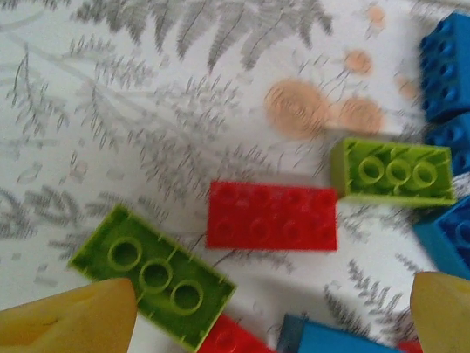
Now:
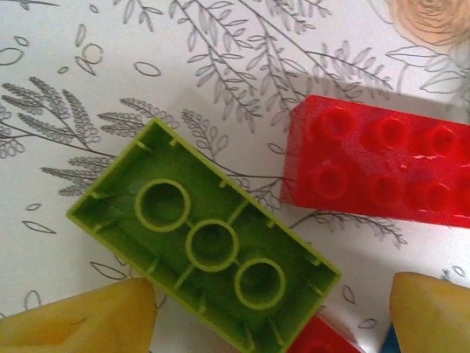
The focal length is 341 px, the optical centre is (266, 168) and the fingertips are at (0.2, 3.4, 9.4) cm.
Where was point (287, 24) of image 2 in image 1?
[202, 138]
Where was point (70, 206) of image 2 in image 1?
[66, 263]
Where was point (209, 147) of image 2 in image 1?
[156, 218]
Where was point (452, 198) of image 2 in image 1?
[303, 233]
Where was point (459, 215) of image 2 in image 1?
[309, 243]
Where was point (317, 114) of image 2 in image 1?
[216, 192]
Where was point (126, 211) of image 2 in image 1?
[102, 260]
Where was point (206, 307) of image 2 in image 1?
[153, 315]
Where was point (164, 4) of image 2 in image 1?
[125, 134]
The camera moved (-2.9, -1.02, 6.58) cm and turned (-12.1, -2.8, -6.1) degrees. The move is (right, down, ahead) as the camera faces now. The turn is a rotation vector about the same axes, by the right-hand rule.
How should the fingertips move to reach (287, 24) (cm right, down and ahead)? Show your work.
Same point in image 1: (202, 138)
Lens distortion: small
Without the rotation = (202, 138) rotated by (12.1, 2.8, 6.1) degrees = (224, 57)
Shift in x = 224 - 287 = -63 px
Pixels from centre = 224 - 266 = -42 px
Depth = (focal length · move right - pixels from centre · move ahead) / shift = (341 · (-2.9) - (-42) · 6.58) / (-63) = (-988.9 - (-276.36)) / (-63) = -712.54 / (-63) = 11.3 cm
Right of the camera = (x - centre x) · depth / focal length = (287 - 266) · 11.3 / 341 = 0.7 cm
Down from the camera = (y - centre y) · depth / focal length = (24 - 168) · 11.3 / 341 = -4.8 cm
Offset = (right, down, depth) - fingertips = (0.7, -4.8, 11.3) - (0.2, 3.4, 9.4) = (0.5, -8.2, 1.9) cm
Would the fingertips close on that exact spot? no
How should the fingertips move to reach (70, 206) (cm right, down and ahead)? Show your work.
Same point in image 1: (66, 263)
Lens distortion: small
Without the rotation = (66, 263) rotated by (12.1, 2.8, 6.1) degrees = (88, 168)
Shift in y = 168 - 206 = -38 px
Pixels from centre = 168 - 168 = 0 px
Depth = (focal length · move down - pixels from centre · move ahead) / shift = (341 · (-1.02) - 0 · 6.58) / (-38) = (-347.82 - 0) / (-38) = -347.82 / (-38) = 9.2 cm
Right of the camera = (x - centre x) · depth / focal length = (70 - 266) · 9.2 / 341 = -5.3 cm
Down from the camera = (y - centre y) · depth / focal length = (206 - 168) · 9.2 / 341 = 1.0 cm
Offset = (right, down, depth) - fingertips = (-5.3, 1.0, 9.2) - (0.2, 3.4, 9.4) = (-5.5, -2.4, -0.2) cm
Would the fingertips close on that exact spot? no
